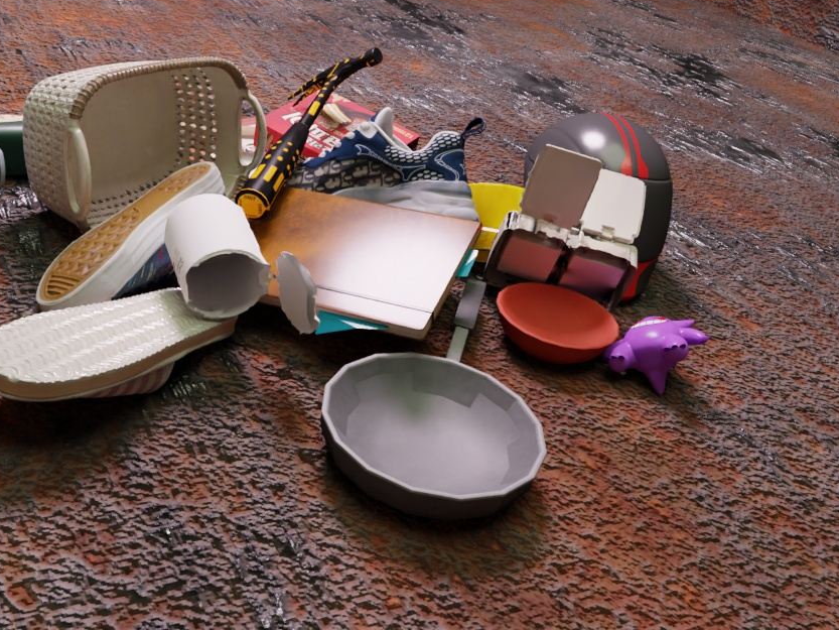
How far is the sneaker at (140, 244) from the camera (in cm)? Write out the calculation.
Edges: (41, 308), (224, 183)
Physical span across the view ~ 21.1 cm
Apparent span = sqrt((224 - 41)**2 + (308 - 183)**2) = 222 px
Focal length ~ 920 px
Distance from the camera = focal length * physical span / apparent span = 920 * 21.1 / 222 = 87.4 cm
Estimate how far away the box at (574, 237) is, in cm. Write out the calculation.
Edges: (547, 145), (504, 285)
Physical span across the view ~ 15.3 cm
Apparent span = sqrt((547 - 504)**2 + (285 - 145)**2) = 146 px
Distance from the camera = focal length * physical span / apparent span = 920 * 15.3 / 146 = 96.4 cm
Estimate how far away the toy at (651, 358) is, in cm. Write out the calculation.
Edges: (604, 356), (708, 338)
Physical span across the view ~ 10.3 cm
Apparent span = sqrt((708 - 604)**2 + (356 - 338)**2) = 106 px
Distance from the camera = focal length * physical span / apparent span = 920 * 10.3 / 106 = 89.4 cm
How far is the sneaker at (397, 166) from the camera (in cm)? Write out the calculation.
Edges: (287, 181), (473, 203)
Physical span across the view ~ 20.2 cm
Apparent span = sqrt((473 - 287)**2 + (203 - 181)**2) = 187 px
Distance from the camera = focal length * physical span / apparent span = 920 * 20.2 / 187 = 99.4 cm
